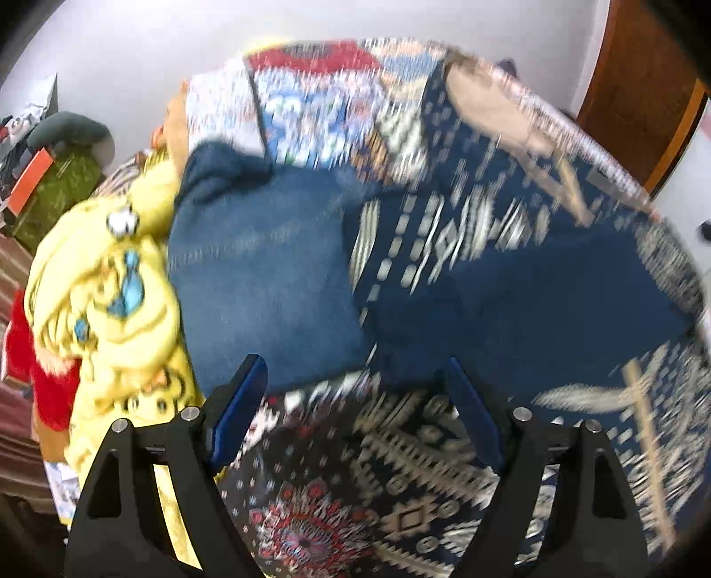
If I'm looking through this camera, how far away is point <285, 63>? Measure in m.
0.332
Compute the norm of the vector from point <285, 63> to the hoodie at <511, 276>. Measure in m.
0.458
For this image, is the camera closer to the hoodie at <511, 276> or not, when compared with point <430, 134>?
Yes.
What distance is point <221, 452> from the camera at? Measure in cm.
6.0
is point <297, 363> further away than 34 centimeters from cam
No.
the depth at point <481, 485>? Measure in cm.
12.2
